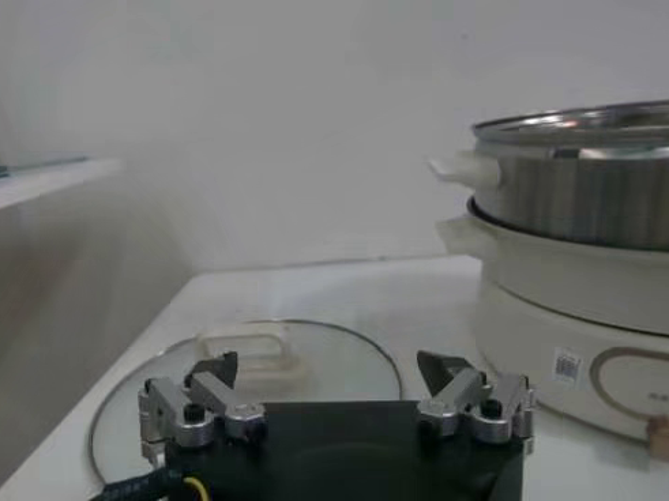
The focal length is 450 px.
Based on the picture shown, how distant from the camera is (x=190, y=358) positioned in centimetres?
48.1

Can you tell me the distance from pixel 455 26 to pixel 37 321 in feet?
2.869

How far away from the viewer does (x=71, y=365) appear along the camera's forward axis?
83.0cm

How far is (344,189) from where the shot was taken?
71.7 centimetres

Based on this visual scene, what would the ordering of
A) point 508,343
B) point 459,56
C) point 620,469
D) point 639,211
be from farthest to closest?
point 459,56 → point 508,343 → point 620,469 → point 639,211

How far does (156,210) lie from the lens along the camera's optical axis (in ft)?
2.415

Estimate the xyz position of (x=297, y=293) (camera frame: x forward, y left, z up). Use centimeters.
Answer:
(63.9, 5.4, -6.1)

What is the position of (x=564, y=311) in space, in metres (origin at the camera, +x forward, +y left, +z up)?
(0.329, -0.164, -0.043)

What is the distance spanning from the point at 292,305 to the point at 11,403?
69.6 centimetres

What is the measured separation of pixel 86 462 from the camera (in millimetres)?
342

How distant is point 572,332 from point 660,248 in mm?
82

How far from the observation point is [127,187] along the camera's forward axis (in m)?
0.727

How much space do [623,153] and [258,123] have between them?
0.528 m

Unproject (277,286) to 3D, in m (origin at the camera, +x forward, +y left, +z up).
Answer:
(0.674, 0.088, -0.055)

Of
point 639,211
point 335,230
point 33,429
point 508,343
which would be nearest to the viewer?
point 639,211

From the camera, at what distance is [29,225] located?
0.750 meters

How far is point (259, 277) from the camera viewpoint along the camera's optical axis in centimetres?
71.9

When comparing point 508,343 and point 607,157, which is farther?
point 508,343

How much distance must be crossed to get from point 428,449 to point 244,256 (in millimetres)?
641

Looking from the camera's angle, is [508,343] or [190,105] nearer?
[508,343]

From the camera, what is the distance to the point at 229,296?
0.653m

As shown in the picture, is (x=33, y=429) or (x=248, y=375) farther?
(x=33, y=429)

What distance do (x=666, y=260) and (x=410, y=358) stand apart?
24.3cm
